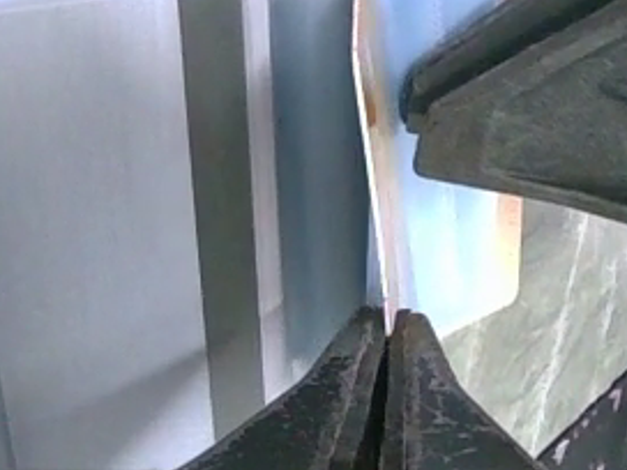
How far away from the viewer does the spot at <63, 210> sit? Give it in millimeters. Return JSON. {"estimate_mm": 132}
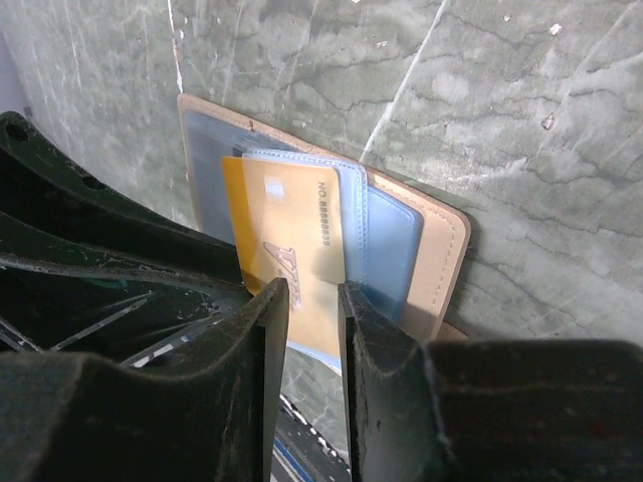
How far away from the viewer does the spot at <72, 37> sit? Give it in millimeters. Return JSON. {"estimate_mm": 308}
